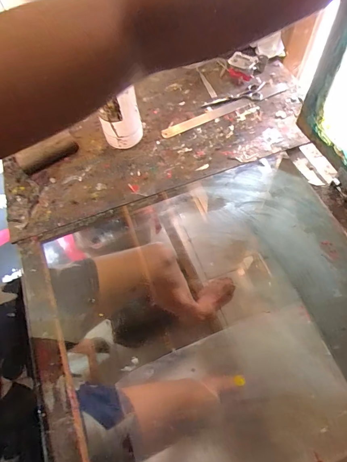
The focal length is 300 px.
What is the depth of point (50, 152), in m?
0.634
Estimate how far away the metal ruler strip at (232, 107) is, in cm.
71.0
